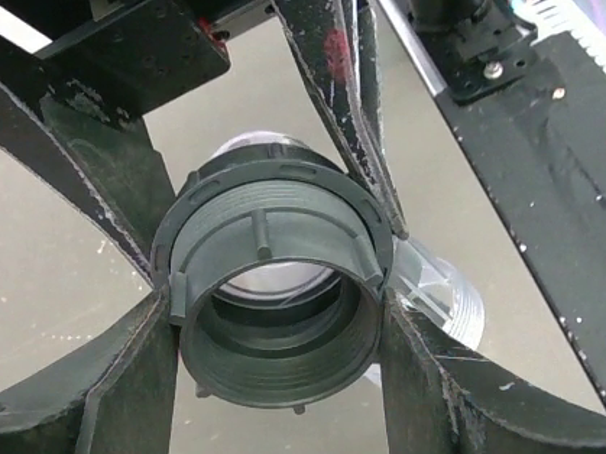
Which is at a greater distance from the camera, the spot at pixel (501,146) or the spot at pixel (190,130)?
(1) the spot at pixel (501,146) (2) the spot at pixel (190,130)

(2)

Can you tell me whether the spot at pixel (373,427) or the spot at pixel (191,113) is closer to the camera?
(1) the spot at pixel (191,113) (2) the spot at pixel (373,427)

(2)

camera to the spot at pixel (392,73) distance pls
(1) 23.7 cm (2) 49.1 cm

(2)

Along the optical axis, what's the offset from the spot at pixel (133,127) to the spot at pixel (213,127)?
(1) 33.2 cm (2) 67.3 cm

(1)

